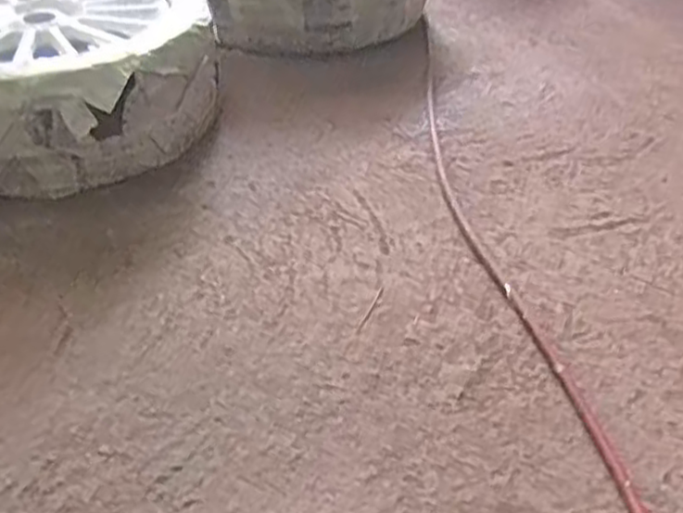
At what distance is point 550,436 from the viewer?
79.4cm

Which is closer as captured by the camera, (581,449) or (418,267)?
(581,449)

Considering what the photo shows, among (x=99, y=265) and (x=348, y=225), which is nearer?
(x=99, y=265)

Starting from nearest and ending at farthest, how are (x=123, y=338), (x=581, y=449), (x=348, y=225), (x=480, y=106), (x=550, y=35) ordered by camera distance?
(x=581, y=449)
(x=123, y=338)
(x=348, y=225)
(x=480, y=106)
(x=550, y=35)

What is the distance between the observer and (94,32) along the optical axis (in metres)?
1.277

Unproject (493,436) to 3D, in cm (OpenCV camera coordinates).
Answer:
(16.5, 19.5, 79.6)

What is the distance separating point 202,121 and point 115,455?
0.681 metres

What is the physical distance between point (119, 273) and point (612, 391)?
654 millimetres

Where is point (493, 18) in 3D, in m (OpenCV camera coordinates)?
(0.351, -0.550, 1.725)

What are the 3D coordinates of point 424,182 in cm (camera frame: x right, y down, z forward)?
(13.8, -12.3, 122.9)

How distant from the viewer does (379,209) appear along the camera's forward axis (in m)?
1.164

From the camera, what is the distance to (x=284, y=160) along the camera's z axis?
1283mm

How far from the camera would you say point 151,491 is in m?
0.733

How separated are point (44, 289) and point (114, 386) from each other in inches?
8.54

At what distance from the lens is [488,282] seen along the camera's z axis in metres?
1.011

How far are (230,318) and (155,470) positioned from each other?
0.238 m

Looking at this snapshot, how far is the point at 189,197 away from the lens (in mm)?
1173

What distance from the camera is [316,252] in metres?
1.063

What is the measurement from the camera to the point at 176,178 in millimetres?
1211

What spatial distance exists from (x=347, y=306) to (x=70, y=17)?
0.761 metres

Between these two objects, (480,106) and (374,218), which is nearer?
(374,218)

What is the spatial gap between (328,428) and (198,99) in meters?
0.695

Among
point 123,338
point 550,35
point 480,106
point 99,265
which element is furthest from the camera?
point 550,35
